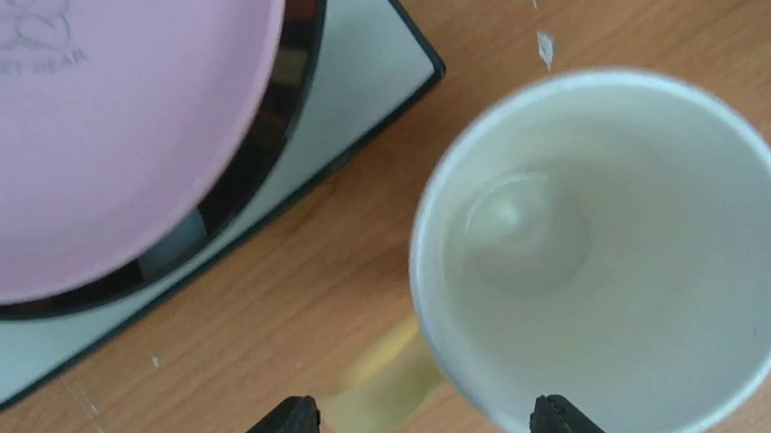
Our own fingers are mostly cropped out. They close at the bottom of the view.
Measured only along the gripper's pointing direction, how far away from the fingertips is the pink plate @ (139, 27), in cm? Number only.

11.1

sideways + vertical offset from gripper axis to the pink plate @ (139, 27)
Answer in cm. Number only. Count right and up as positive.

-9.5, 6.4

